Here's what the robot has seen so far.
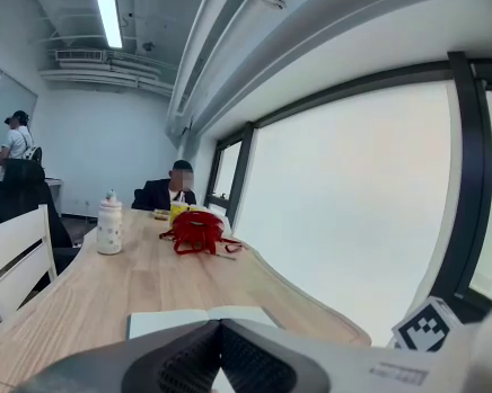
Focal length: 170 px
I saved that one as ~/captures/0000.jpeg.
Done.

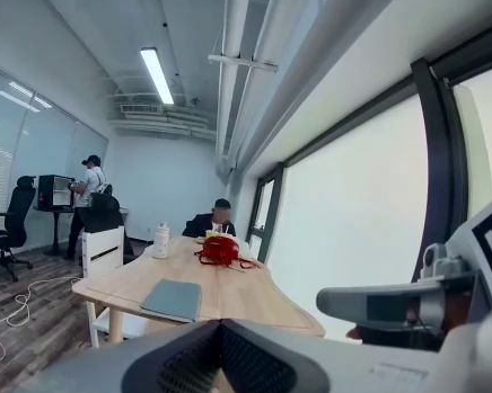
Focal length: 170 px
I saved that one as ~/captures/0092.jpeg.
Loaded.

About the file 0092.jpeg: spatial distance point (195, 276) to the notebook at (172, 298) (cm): 25
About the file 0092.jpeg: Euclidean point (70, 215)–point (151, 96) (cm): 290
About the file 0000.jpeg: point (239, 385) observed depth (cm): 6
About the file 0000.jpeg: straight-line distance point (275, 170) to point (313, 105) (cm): 55
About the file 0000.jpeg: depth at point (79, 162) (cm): 225
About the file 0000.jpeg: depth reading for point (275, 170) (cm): 141
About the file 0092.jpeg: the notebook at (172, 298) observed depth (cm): 39
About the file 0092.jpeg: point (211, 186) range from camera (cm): 376
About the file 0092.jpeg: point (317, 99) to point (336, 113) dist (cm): 17
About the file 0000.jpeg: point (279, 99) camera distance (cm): 124
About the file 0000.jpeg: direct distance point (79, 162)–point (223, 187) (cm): 274
